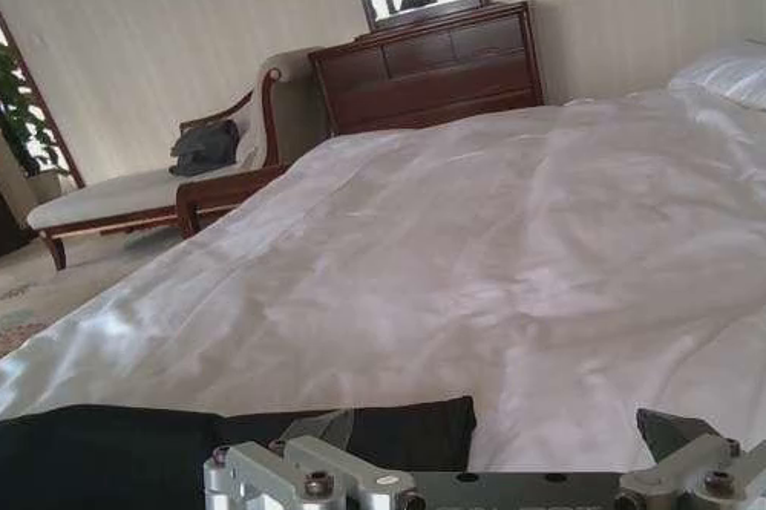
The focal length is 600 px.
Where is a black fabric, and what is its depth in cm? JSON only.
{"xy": [204, 149], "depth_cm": 336.6}
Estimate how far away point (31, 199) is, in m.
4.633
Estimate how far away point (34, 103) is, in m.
4.055
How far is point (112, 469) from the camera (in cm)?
44.2
